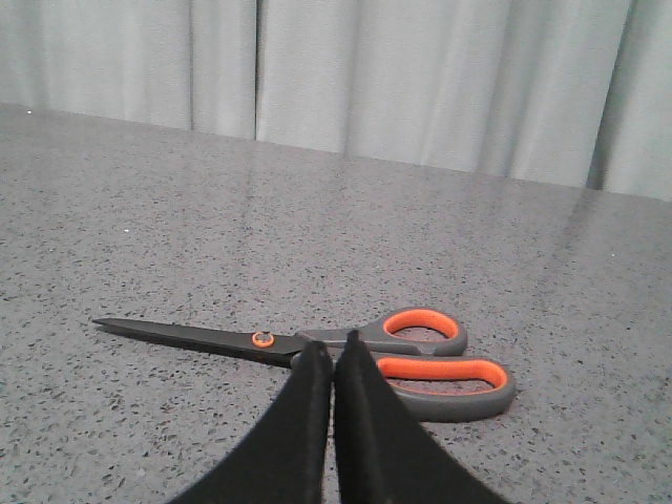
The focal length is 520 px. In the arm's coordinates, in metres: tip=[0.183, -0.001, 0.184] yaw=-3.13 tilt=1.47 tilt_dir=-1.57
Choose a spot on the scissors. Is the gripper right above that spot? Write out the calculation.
Scissors: pixel (402, 357)
Spot straight below the gripper: below the image
Offset right in the image ≈ 0.046 m
Offset up in the image ≈ 0.108 m
Image right, in the arm's axes = (cos(yaw), sin(yaw)) = (cos(-3.13), sin(-3.13)) = (-1.000, -0.012)
Image up, in the arm's axes = (-sin(yaw), cos(yaw)) = (0.012, -1.000)
Move = offset right × image right + offset up × image up = 0.046 × (-1.000, -0.012) + 0.108 × (0.012, -1.000) = (-0.045, -0.109) m
New position = tip + move = (0.183, -0.001) + (-0.045, -0.109) = (0.138, -0.110) m
Length of the move = √((-0.045)² + (-0.109)²) = 0.118 m
Lined up (within 0.02 m)? 0.118 ≥ 0.02, so no
